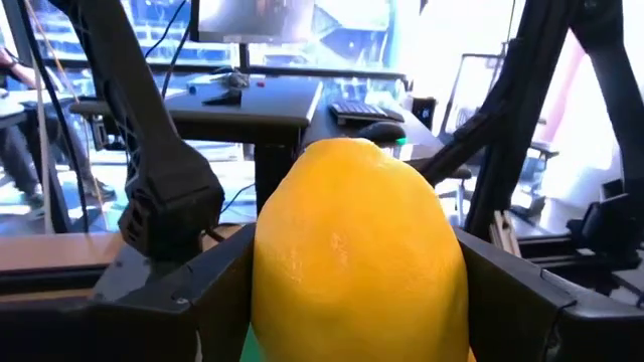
> farther from camera: the spot at pixel 369,80 than the spot at pixel 447,118? Return JSON.
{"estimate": true}
> Compare the depth of the spot at pixel 26,130 and the spot at pixel 481,35. Which is farther? Return JSON.
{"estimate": "spot at pixel 481,35"}
> what is distance of the spot at pixel 306,280 to the camera
[cm] Return JSON.
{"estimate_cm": 7}
> Determine whether the spot at pixel 120,259 or the spot at pixel 590,228 is closer to the camera. Return JSON.
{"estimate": "spot at pixel 120,259"}
> Now find how far the spot at pixel 369,80 is from the spot at pixel 590,228. [cm] Return JSON.
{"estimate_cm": 284}
